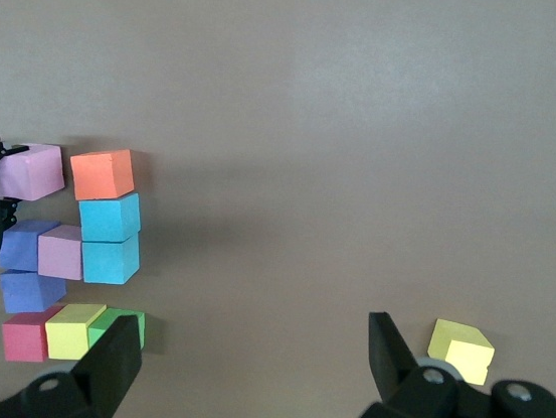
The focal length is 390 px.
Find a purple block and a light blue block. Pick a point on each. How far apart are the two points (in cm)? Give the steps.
Purple block: at (29, 175), depth ≈ 51.6 cm
Light blue block: at (110, 221), depth ≈ 54.5 cm
Offset across the image ≈ 11.5 cm
Depth offset = 54.5 − 51.6 = 2.9 cm
Total distance = √(offset across the image² + depth offset²) = √(11.5² + 2.9²) = 11.9 cm
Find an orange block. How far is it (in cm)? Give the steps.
Position in the image: (103, 175)
Opposite edges: (74, 179), (131, 172)
Size in the image = √((131 − 74)² + (179 − 172)²) = 57 px
True size ≈ 7.6 cm
Distance = focal length × true size ÷ size in the image = 390 × 7.6 ÷ 57 = 52.0 cm
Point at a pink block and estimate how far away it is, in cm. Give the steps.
Position in the image: (60, 244)
Opposite edges: (60, 226), (60, 277)
Size in the image = 277 − 226 = 51 px
True size ≈ 7.6 cm
Distance = focal length × true size ÷ size in the image = 390 × 7.6 ÷ 51 = 58.1 cm
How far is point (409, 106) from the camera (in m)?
0.550
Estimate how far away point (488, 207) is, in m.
0.565
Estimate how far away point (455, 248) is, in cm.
57.8
